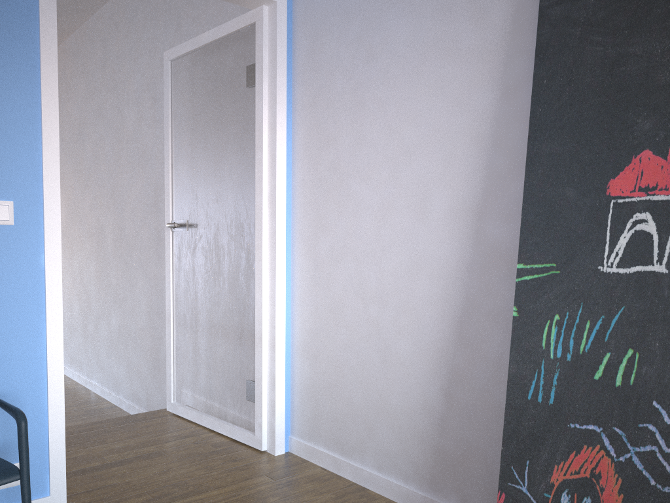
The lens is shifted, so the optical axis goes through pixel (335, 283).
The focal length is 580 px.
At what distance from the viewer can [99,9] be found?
4.56 meters

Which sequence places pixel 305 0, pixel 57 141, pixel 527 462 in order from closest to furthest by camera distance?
pixel 527 462 → pixel 57 141 → pixel 305 0

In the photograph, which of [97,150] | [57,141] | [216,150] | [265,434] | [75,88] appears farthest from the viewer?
[75,88]

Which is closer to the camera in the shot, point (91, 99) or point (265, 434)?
point (265, 434)

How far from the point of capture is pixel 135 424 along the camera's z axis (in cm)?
317

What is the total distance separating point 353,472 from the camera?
2.43 m

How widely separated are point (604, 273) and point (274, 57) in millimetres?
1795

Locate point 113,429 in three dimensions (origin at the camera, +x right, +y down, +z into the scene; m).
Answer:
(-1.18, 0.78, 3.09)

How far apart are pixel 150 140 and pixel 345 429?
2.50 meters

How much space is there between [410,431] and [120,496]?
116cm

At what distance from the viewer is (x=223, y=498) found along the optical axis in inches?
89.1

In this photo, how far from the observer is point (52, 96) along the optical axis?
201 cm

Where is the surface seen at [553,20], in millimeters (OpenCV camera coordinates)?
(611, -736, 1623)

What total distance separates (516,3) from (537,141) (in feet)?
1.59

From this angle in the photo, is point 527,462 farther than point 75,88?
No

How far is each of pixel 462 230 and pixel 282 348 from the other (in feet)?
3.68

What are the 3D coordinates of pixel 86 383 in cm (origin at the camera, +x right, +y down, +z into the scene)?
(-220, 88, 512)

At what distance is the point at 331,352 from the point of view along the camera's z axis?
2527mm

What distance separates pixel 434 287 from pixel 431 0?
1007mm

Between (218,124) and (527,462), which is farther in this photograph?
(218,124)

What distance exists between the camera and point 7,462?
1.70 meters

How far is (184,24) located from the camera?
3.48m

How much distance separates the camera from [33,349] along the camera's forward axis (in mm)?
2030
